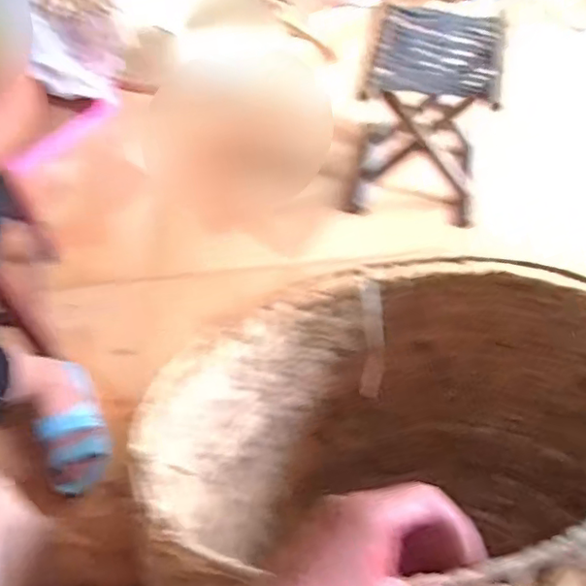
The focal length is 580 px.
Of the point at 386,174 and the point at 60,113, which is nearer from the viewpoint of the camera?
the point at 386,174

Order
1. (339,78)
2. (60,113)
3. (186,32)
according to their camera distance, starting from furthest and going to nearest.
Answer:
(186,32) > (339,78) > (60,113)

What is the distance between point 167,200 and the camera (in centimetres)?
132.4

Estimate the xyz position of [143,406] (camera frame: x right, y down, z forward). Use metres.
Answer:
(-0.151, 0.115, 0.584)

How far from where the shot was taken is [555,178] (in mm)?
1964

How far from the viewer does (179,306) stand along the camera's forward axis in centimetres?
119.5

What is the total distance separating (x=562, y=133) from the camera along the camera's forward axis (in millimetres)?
1893

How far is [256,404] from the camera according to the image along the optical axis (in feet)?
2.56

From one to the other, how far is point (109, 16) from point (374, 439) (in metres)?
1.10

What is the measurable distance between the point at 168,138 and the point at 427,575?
1.25m

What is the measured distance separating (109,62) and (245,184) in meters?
0.44

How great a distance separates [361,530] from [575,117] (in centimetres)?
183.7

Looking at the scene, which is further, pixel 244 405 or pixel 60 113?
pixel 60 113

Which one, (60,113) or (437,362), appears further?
(60,113)

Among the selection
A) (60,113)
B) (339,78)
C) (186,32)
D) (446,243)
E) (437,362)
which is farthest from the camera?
(186,32)

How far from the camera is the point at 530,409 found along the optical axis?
30.56 inches

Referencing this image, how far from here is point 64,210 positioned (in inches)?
52.20

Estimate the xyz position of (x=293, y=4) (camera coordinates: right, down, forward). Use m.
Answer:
(0.002, -0.872, 1.787)

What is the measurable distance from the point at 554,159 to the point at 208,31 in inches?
46.81

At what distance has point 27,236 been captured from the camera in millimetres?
1111

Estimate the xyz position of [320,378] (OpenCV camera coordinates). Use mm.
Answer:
(40, 125, 838)

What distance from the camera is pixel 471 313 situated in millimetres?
786

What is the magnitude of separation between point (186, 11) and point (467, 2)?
82.1 centimetres
